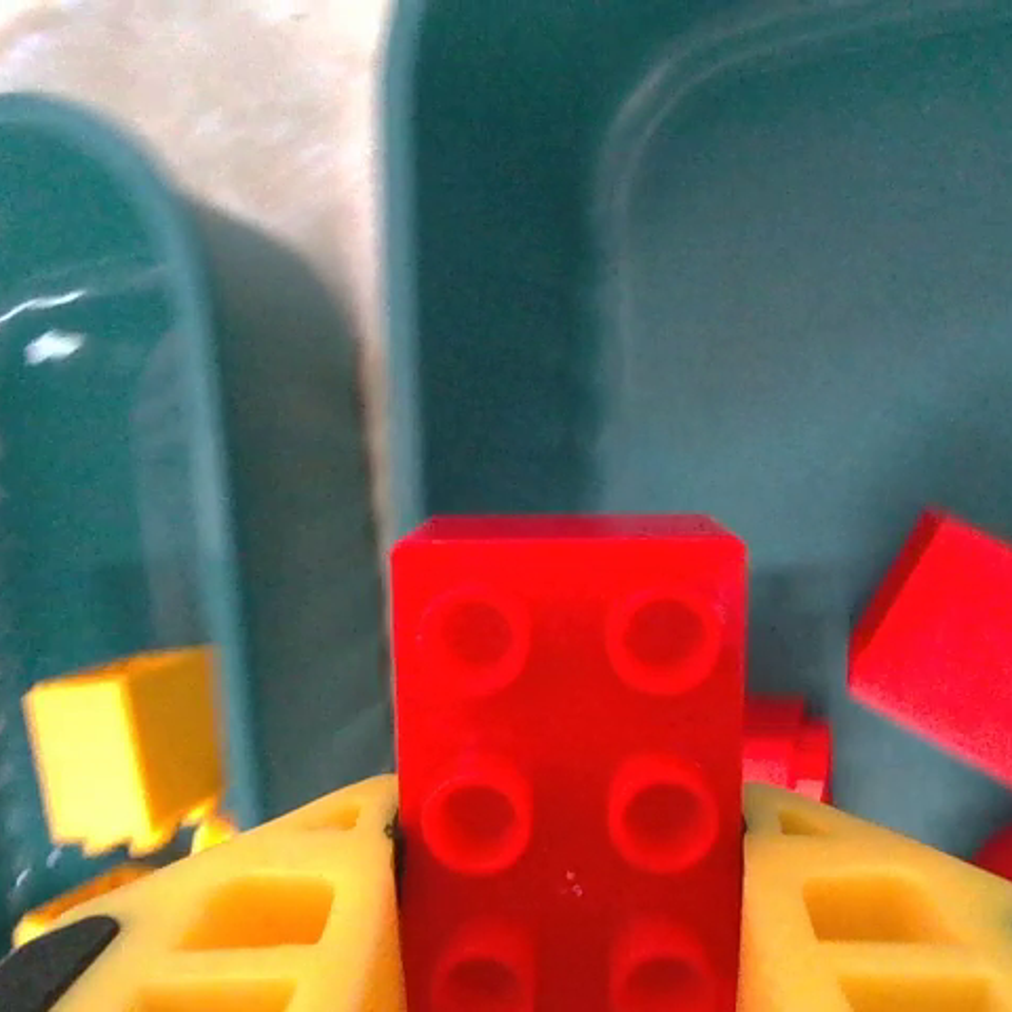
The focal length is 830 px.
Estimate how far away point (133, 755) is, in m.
0.20
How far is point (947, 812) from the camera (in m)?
0.16
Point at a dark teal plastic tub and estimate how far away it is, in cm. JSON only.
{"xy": [800, 273], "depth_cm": 16.5}
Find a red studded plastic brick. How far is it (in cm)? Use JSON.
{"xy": [570, 652], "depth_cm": 7.2}
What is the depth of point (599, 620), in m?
0.07
